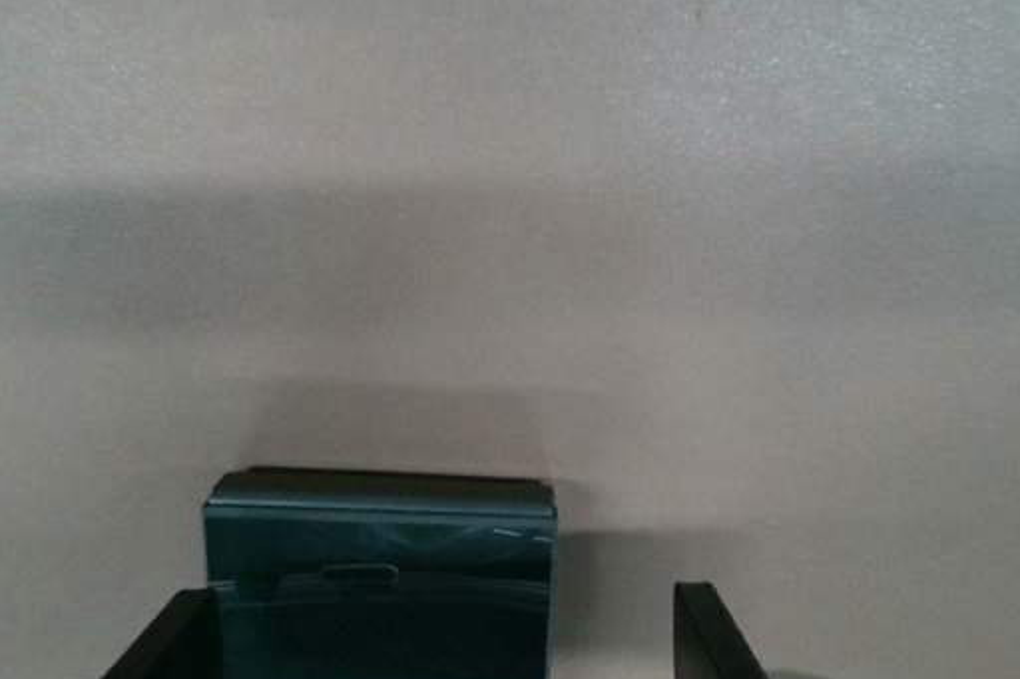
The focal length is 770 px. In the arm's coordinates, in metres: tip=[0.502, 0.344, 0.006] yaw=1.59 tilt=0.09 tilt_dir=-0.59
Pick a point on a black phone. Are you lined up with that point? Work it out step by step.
Black phone: pixel (385, 636)
Going straight down, the gripper lands at: (448, 600)
Offset right in the image ≈ -0.009 m
Offset up in the image ≈ 0.004 m
Image right, in the arm's axes = (cos(yaw), sin(yaw)) = (cos(1.59), sin(1.59)) = (-0.019, 1.000)
Image up, in the arm's axes = (-sin(yaw), cos(yaw)) = (-1.000, -0.019)
Move = offset right × image right + offset up × image up = -0.009 × (-0.019, 1.000) + 0.004 × (-1.000, -0.019) = (-0.004, -0.009) m
New position = tip + move = (0.502, 0.344) + (-0.004, -0.009) = (0.498, 0.335) m
Length of the move = √((-0.004)² + (-0.009)²) = 0.010 m
Lined up (within 0.02 m)? 0.010 < 0.02, so yes
